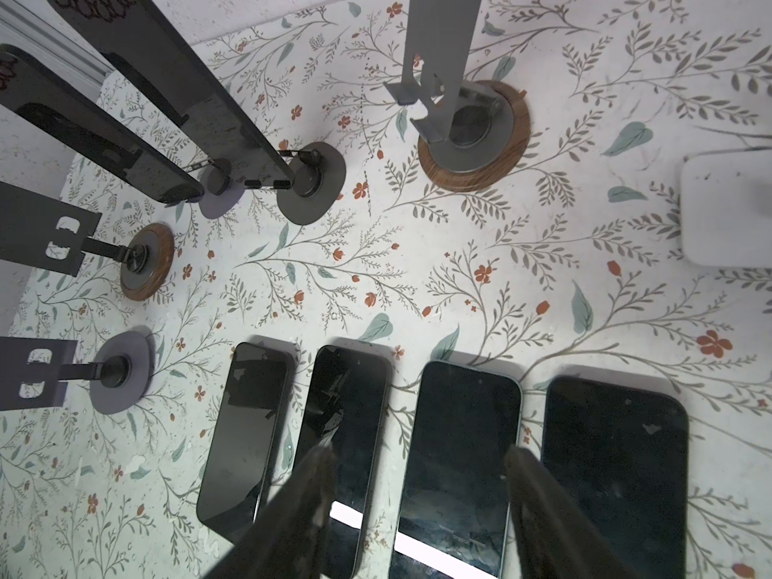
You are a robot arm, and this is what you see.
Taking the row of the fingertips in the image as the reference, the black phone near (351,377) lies above it.
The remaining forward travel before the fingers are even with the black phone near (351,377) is 13.5 cm.
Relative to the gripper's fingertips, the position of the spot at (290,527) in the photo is lower.
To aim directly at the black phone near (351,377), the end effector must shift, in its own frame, down.
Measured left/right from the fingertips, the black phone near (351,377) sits 5.2 cm left.
